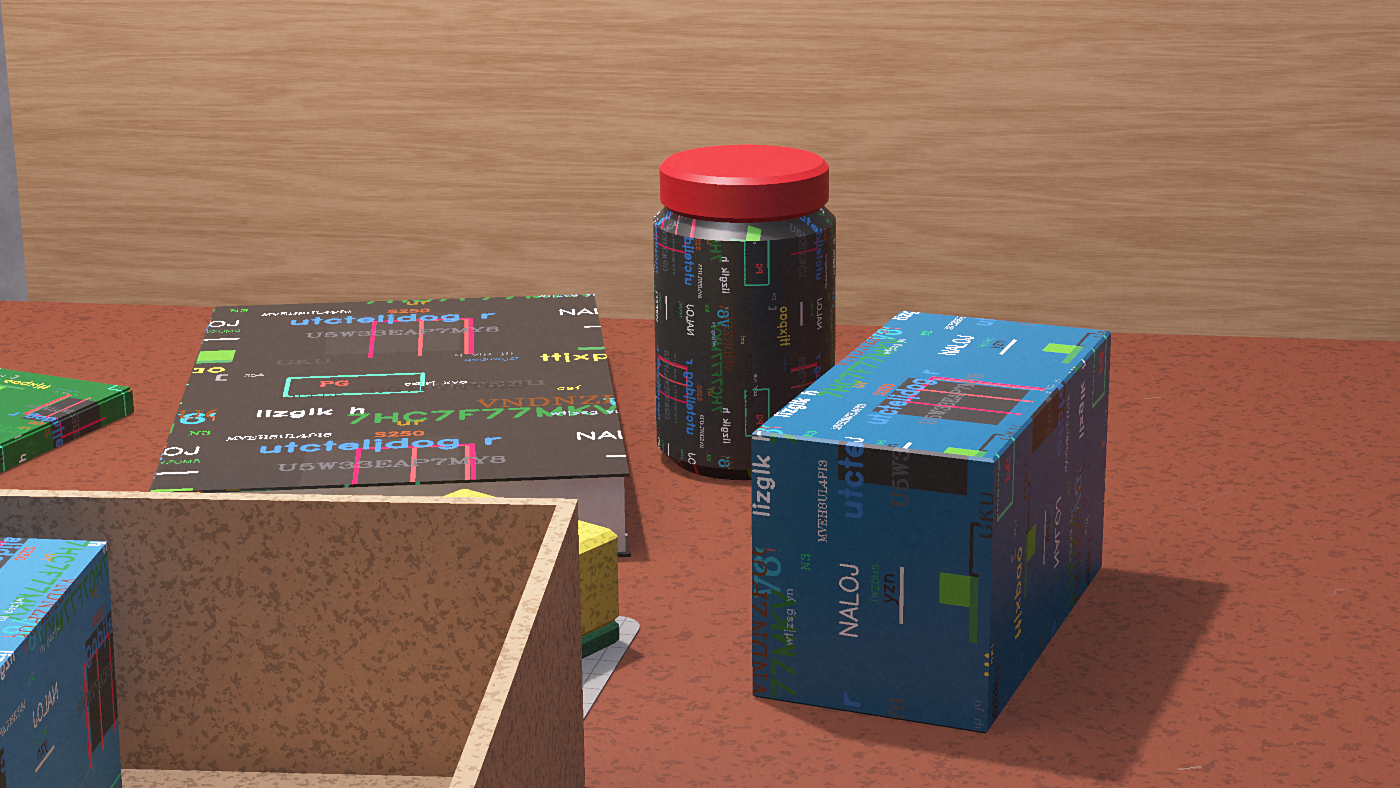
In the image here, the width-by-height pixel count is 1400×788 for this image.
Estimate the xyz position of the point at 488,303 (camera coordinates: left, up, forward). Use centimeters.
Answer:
(8.1, 3.5, 95.4)

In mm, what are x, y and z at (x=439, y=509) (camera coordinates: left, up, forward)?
(62, -28, 597)

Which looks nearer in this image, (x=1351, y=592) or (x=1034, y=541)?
(x=1034, y=541)

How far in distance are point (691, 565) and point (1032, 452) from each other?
5.61 inches

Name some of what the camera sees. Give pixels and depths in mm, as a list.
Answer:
- jar (739, 297): 814 mm

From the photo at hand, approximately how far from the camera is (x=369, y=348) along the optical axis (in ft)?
2.94

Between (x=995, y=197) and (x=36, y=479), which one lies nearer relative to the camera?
(x=36, y=479)

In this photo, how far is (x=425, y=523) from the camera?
599mm

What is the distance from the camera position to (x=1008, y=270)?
3.712ft

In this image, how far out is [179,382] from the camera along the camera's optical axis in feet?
3.12

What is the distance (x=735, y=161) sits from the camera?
83.0 centimetres

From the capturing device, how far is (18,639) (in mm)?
527

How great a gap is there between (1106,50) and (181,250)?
0.44 metres

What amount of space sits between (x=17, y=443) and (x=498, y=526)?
320 mm

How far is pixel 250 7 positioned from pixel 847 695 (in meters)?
0.60

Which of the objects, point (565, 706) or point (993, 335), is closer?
point (565, 706)

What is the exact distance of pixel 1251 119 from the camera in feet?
3.60

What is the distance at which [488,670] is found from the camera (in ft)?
2.00
